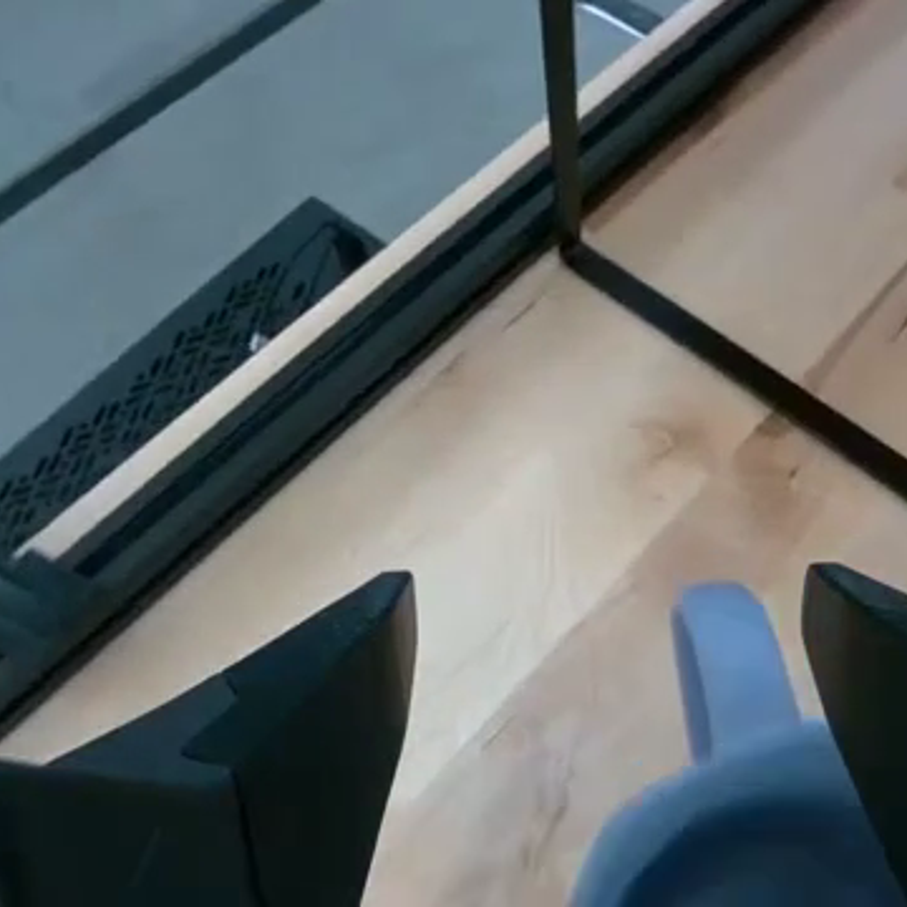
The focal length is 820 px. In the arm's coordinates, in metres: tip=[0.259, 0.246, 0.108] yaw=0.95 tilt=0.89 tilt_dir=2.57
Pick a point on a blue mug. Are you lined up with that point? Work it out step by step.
Blue mug: at (724, 794)
Going straight down, the gripper lands at: (603, 767)
Error right in the picture ≈ 0.015 m
Error up in the picture ≈ -0.021 m
Picture right, in the arm's axes = (cos(yaw), sin(yaw)) = (cos(0.95), sin(0.95)) = (0.582, 0.813)
Picture up, in the arm's axes = (-sin(yaw), cos(yaw)) = (-0.813, 0.582)
Move = error right · picture right + error up · picture up = 0.015 · (0.582, 0.813) + (-0.021) · (-0.813, 0.582) = (0.026, 0.000) m
Target = tip + move = (0.259, 0.246) + (0.026, 0.000) = (0.285, 0.246) m
Distance to move = √(0.026² + 0.000²) = 0.026 m
Lined up (within 0.02 m)? 0.026 ≥ 0.02, so no
